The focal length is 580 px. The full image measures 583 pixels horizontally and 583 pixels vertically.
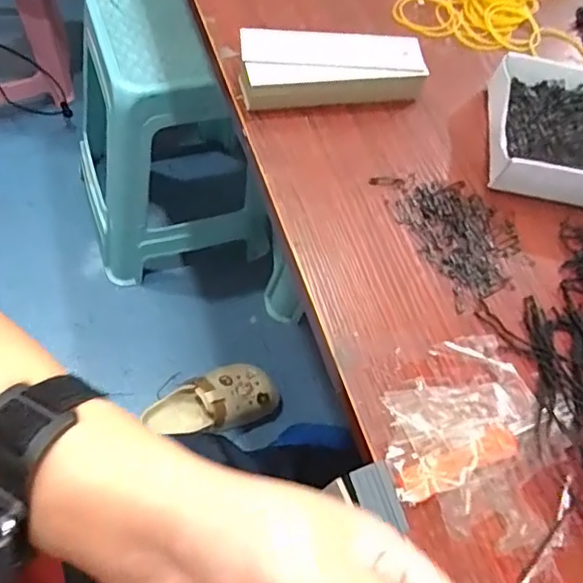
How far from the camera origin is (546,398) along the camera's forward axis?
12.98 inches

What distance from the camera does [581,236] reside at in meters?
0.395

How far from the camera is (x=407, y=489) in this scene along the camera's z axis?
0.287 metres

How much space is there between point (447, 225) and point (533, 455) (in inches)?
5.53

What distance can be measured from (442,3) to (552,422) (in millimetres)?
348

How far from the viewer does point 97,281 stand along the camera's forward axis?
1203mm

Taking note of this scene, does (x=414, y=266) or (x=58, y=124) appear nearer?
(x=414, y=266)

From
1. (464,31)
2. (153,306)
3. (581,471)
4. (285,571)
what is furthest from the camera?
(153,306)

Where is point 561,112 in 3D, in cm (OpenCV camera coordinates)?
(18.3, -12.5, 42.9)

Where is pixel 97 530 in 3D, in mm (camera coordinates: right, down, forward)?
(-73, 89, 215)

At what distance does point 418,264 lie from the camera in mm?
362

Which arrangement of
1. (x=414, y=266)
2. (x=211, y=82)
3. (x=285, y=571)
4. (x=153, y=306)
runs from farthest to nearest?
(x=153, y=306) > (x=211, y=82) > (x=414, y=266) > (x=285, y=571)

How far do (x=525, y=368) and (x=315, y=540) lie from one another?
17.8 centimetres

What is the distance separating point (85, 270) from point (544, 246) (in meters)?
1.001

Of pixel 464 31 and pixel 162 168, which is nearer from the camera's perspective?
pixel 464 31

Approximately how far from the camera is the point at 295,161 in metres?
0.387

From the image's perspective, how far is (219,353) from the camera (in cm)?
124.8

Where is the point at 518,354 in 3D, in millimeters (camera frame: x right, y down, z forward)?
(121, 34, 343)

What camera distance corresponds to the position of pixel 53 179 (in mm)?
1310

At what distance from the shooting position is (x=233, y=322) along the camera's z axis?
1222mm

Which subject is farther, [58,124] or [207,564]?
[58,124]

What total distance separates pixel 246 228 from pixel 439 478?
0.842 m

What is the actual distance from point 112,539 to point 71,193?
1.240 metres
